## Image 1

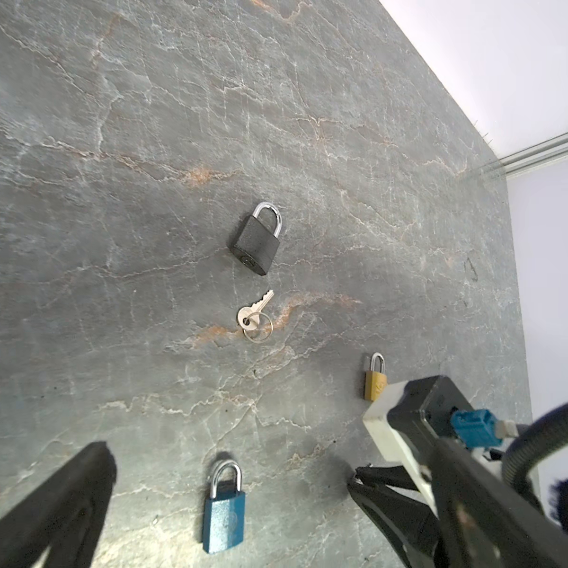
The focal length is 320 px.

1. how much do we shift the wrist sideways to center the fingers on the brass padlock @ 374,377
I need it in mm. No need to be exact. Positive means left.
-103
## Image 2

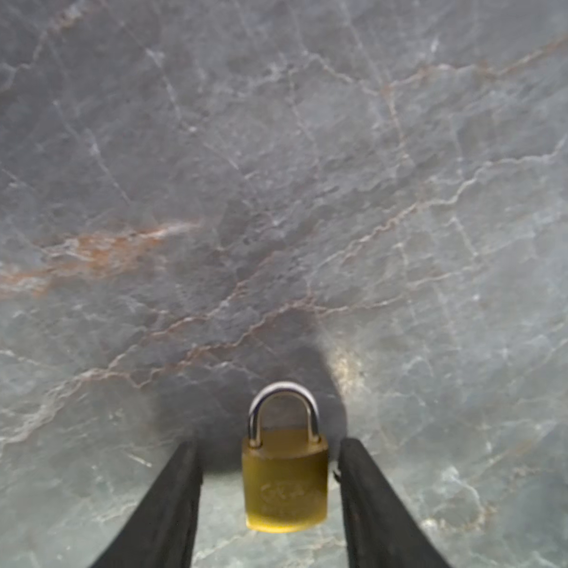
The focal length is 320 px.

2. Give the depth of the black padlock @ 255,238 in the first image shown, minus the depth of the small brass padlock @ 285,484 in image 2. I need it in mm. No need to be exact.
139
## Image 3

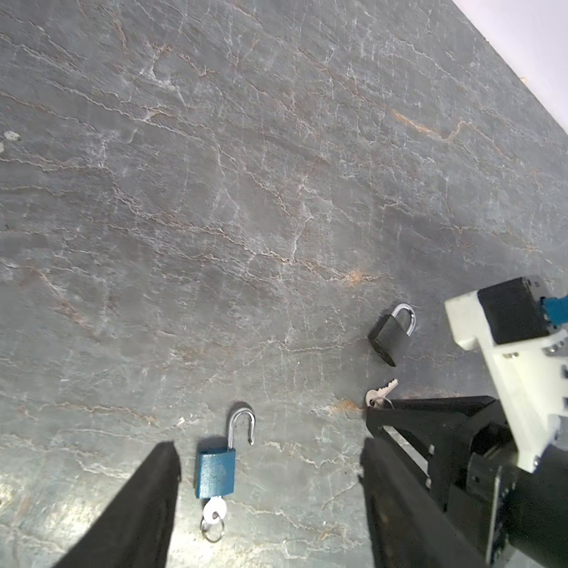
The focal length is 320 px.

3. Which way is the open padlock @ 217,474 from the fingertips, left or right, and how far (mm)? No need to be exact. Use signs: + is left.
29
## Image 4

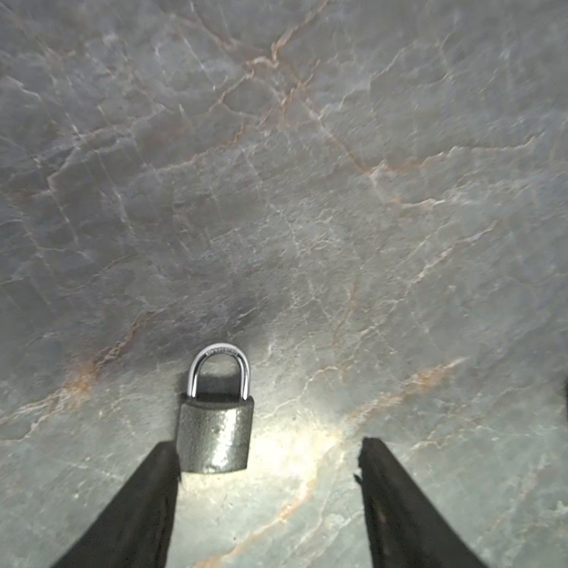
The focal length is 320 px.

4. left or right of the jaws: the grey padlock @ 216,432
left
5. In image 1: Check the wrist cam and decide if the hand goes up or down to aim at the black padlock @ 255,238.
up
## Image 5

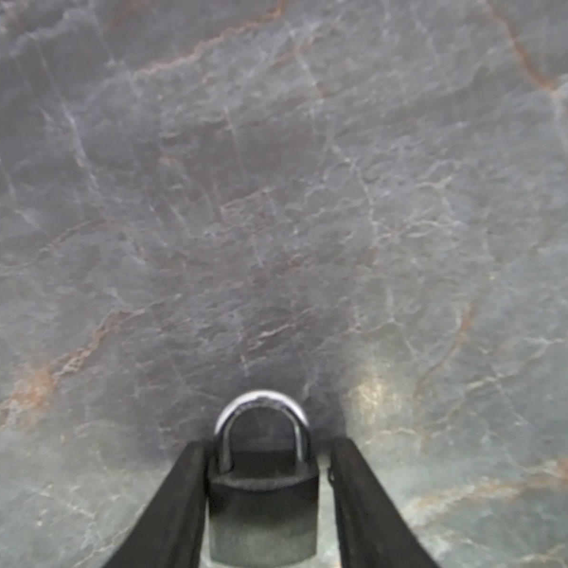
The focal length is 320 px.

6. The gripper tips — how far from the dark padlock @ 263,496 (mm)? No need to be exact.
13
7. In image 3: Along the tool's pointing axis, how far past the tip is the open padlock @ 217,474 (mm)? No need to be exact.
69
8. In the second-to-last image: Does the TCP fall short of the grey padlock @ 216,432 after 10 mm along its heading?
Yes.
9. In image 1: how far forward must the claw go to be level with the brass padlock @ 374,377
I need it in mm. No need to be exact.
158
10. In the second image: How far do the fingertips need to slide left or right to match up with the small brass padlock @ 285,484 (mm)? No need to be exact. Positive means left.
-7
